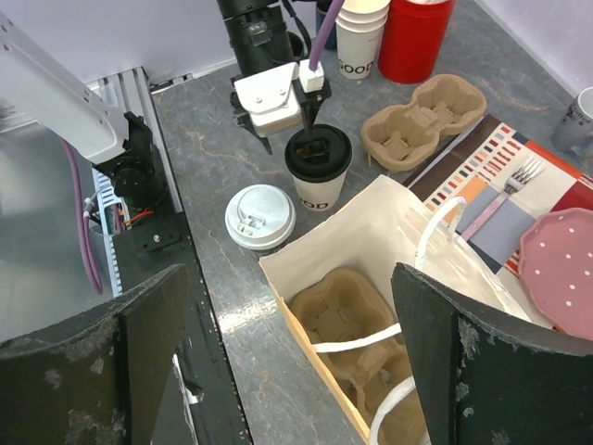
(1) How far away from the viewer does the spot at pixel [258, 85] sit? Answer in metres.
Solution: About 0.304 meters.
(2) How far away from the viewer does the spot at pixel [87, 102] sit? Answer in metres.
Solution: About 0.397 meters.
(3) How far away from the viewer does the spot at pixel [299, 300] sit? Answer in metres.
Solution: About 0.389 meters.
(4) How far away from the viewer does the spot at pixel [256, 143] sit? Answer in metres.
Solution: About 0.633 meters.
(5) How far away from the viewer does the spot at pixel [137, 34] sit? Answer in metres.
Solution: About 0.682 meters.
(6) How far away from the viewer does the spot at pixel [499, 199] sit? Answer in metres.
Solution: About 0.549 meters.
(7) How far does the spot at pixel [427, 413] lie from the point of view of this shot? Answer in metres.
Solution: It's 0.115 meters away.
